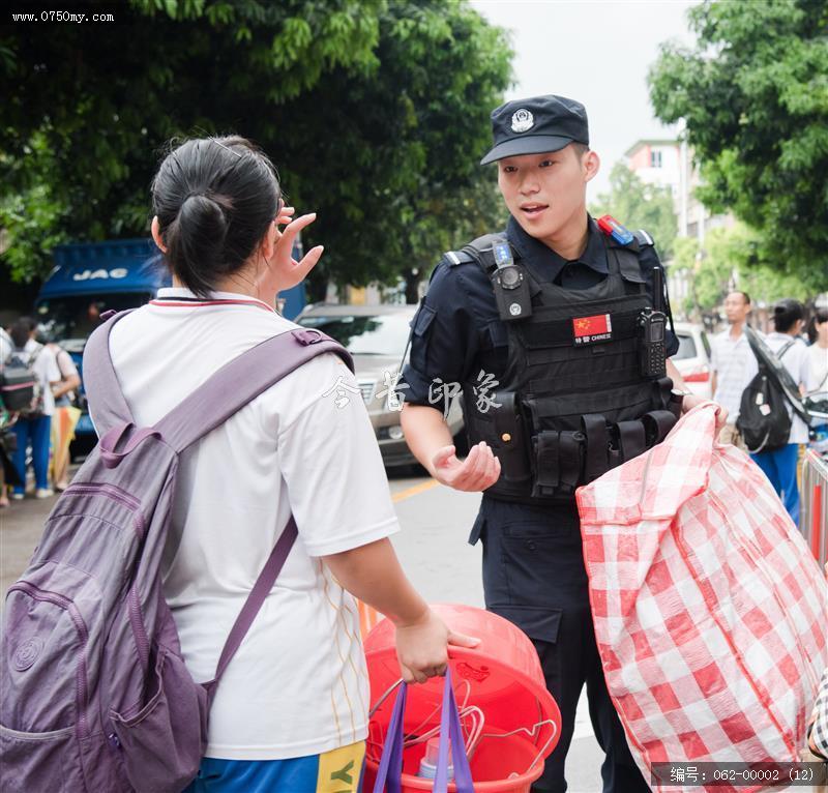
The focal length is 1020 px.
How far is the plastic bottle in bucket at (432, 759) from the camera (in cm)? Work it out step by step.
Endpoints: (433, 737), (433, 779)
True size: about 8.3 cm
Size in the image = 779 - 737 = 42 px
Depth = focal length * true size / size in the image = 1020 * 8.3 / 42 = 201.6 cm
